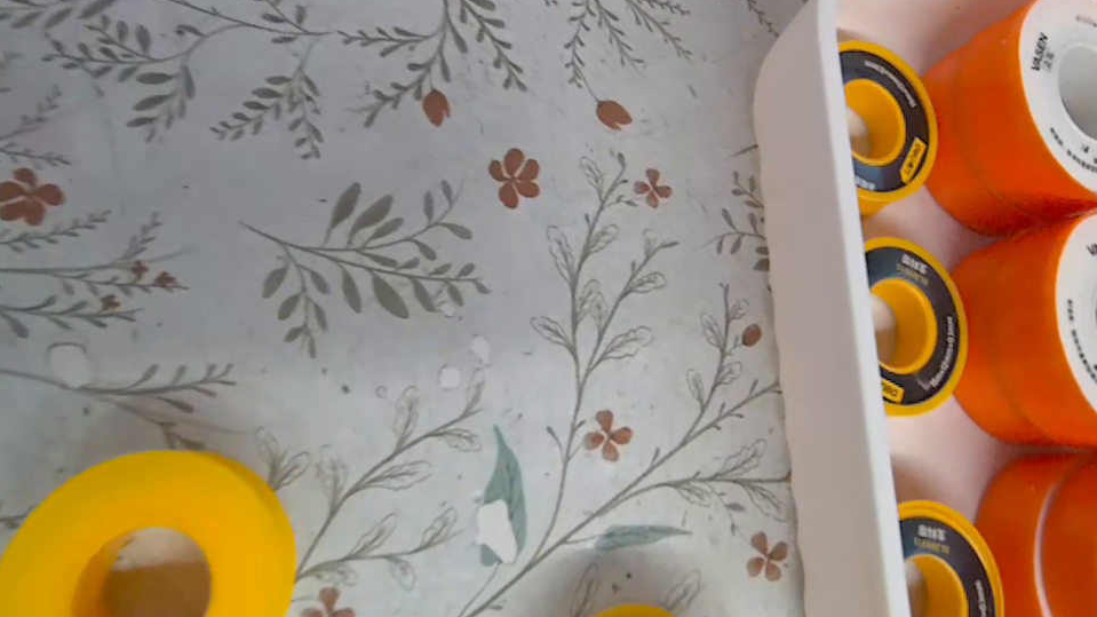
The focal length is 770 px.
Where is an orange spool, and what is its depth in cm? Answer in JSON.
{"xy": [1056, 92], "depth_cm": 24.3}
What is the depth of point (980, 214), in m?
0.274
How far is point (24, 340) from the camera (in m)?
0.190
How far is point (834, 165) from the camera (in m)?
0.202
